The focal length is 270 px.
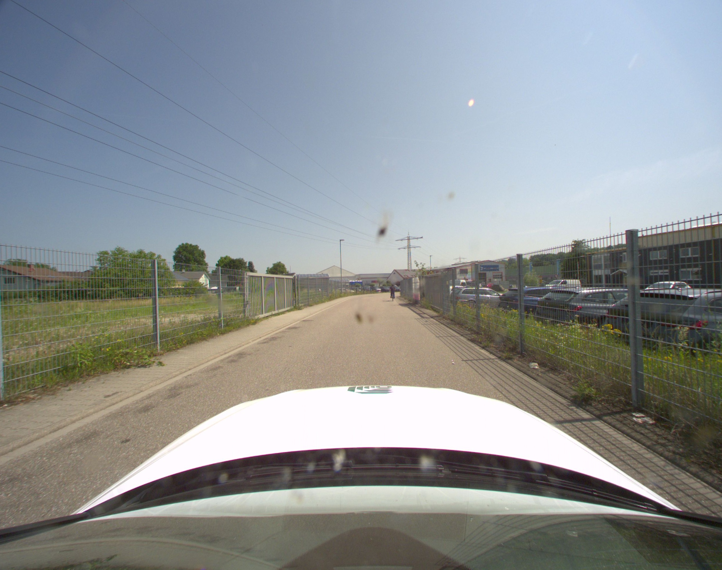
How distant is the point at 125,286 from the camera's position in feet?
107

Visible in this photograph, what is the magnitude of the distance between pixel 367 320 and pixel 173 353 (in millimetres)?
7053

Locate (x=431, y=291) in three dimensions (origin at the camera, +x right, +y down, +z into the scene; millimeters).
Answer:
(4063, 520, 16782)

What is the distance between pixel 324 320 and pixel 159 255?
119 feet

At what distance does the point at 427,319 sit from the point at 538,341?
672 cm

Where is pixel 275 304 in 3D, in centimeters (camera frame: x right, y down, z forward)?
(-468, 110, 1397)

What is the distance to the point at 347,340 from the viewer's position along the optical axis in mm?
7396

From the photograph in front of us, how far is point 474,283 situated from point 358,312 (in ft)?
25.9

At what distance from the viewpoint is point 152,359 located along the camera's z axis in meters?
5.20

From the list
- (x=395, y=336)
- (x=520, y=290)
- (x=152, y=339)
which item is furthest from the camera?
(x=395, y=336)

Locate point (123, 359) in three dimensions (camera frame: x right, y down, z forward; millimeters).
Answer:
(-4492, 1384, 4997)

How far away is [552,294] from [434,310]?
1060 cm

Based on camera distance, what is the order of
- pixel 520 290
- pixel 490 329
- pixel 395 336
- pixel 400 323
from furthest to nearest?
pixel 400 323 → pixel 395 336 → pixel 490 329 → pixel 520 290

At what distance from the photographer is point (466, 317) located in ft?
30.8

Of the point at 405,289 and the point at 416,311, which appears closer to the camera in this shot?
the point at 416,311

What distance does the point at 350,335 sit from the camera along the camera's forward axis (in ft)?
26.5

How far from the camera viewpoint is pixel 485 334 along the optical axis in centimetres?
724

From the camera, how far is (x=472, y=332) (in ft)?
25.8

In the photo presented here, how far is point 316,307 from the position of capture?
17751 mm

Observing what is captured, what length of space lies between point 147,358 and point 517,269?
7471mm

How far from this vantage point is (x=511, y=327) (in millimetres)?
6126

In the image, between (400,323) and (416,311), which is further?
(416,311)

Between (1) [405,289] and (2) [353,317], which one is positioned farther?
(1) [405,289]
